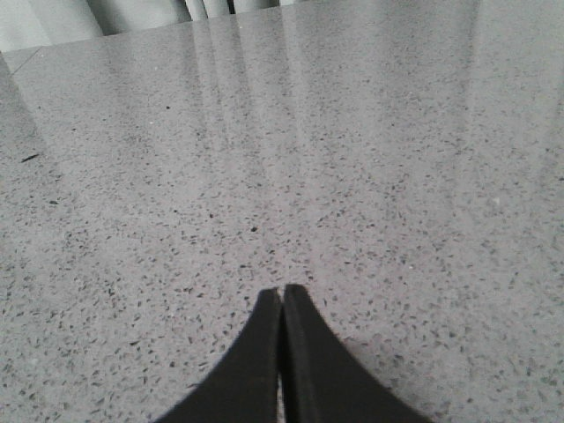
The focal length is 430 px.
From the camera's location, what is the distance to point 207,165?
26.8cm

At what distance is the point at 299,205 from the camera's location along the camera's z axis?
0.735 ft

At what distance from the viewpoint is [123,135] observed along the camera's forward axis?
317 mm

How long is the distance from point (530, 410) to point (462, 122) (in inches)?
7.10

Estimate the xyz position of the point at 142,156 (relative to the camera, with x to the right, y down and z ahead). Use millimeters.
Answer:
(-95, -31, 288)

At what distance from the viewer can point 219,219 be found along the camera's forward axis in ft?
0.733

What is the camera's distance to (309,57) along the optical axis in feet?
1.291

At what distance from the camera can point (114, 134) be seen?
1.047ft

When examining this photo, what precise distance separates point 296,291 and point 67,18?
57.0cm

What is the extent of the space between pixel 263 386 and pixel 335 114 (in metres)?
0.250

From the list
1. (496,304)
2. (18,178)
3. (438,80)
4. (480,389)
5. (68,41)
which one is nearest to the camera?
(480,389)

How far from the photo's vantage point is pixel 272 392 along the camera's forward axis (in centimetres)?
6.9

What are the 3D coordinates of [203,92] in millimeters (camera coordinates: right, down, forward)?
(-69, -91, 362)

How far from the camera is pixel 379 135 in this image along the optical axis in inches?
10.62

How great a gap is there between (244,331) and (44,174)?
24.9 cm

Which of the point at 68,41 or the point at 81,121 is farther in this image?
the point at 68,41

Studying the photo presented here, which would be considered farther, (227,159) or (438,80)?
(438,80)

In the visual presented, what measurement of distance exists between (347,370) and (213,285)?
0.396ft

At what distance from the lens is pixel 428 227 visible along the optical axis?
19.9 cm

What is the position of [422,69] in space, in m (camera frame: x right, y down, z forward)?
(0.108, -0.105, 0.341)

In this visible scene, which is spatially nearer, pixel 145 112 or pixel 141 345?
pixel 141 345

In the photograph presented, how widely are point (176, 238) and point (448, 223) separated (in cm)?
13.1

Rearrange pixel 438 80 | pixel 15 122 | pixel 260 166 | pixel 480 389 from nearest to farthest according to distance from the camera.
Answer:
pixel 480 389
pixel 260 166
pixel 438 80
pixel 15 122
